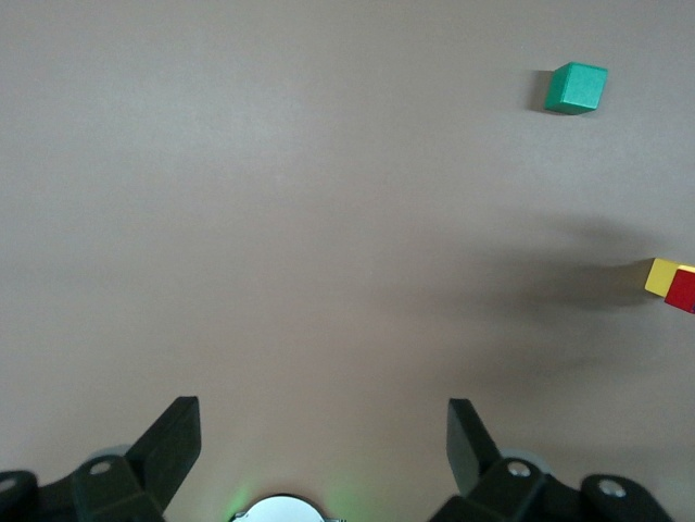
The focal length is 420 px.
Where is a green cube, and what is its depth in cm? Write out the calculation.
Location: (576, 88)
Opposite edges: (548, 83), (601, 95)
Span in the image = √((601 - 548)² + (95 - 83)²) = 54 px
Real span ≈ 6.8 cm
Depth = focal length × real span / span in the image = 420 × 6.8 / 54 = 52.9 cm
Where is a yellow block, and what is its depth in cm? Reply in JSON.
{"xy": [661, 275], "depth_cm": 59.9}
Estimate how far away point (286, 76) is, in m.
0.569
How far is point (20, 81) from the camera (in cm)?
57.4
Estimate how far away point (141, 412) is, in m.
0.681
